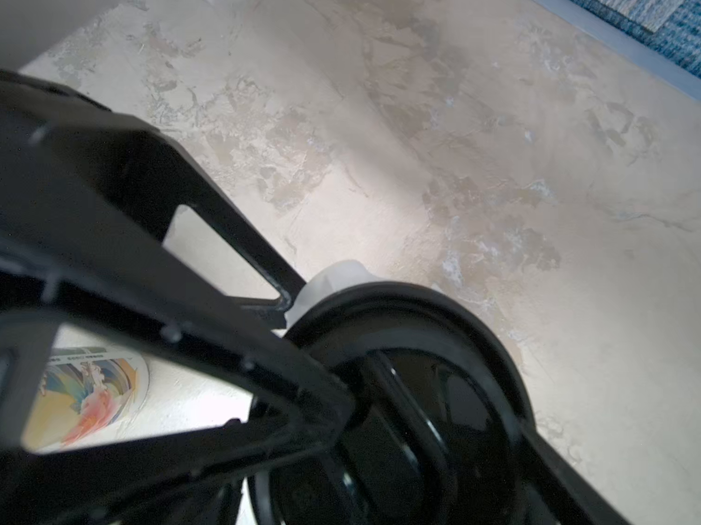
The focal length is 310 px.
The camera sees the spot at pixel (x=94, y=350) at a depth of 0.27 m.
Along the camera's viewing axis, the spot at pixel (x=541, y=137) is 0.27 m out.
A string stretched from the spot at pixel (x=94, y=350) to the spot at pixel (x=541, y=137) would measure 0.41 m.
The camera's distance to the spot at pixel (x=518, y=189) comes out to 0.27 m.
